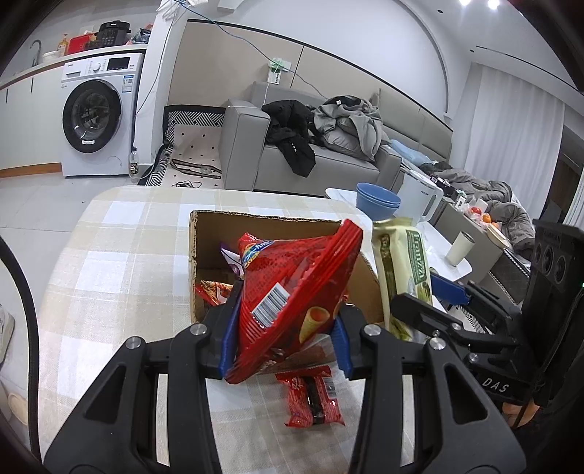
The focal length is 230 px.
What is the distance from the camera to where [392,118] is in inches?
113.52

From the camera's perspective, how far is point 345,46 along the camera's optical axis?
83.94 inches

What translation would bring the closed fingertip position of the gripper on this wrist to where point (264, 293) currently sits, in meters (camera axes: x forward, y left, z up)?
(-0.040, 0.009, 0.009)

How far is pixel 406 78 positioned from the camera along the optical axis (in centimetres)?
261.4

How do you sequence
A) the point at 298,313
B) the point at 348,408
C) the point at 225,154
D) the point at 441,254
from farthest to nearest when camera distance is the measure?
the point at 225,154 > the point at 441,254 > the point at 348,408 > the point at 298,313

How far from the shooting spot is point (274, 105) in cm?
181.0

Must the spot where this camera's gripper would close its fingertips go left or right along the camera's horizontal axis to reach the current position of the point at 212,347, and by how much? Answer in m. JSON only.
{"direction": "left", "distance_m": 0.026}

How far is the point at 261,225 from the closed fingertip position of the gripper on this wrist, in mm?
239

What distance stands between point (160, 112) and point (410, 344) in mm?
2401

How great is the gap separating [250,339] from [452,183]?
9.793 feet

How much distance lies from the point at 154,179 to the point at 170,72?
116.2 cm

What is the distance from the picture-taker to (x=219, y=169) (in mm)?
2216

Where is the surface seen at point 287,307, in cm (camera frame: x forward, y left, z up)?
(8.2, 0.0, -2.9)

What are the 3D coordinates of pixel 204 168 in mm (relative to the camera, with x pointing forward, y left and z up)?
(2159, 852, 635)

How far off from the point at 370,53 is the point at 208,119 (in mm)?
2379

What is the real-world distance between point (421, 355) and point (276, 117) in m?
2.032

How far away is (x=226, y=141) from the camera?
6.256 feet

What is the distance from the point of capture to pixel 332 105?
7.432ft

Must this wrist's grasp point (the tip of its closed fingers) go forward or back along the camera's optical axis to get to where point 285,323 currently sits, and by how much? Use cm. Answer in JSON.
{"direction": "back", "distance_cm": 4.9}

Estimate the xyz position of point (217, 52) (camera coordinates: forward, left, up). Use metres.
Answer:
(1.819, 0.766, 1.959)

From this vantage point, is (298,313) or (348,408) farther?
(348,408)

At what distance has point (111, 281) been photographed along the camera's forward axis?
12.22 inches

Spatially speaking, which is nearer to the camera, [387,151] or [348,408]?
[348,408]

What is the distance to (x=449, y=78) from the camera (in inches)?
107.89

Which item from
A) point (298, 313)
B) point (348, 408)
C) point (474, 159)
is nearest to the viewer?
point (298, 313)

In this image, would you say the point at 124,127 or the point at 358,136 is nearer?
the point at 124,127

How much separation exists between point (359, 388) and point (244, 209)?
1.711 feet
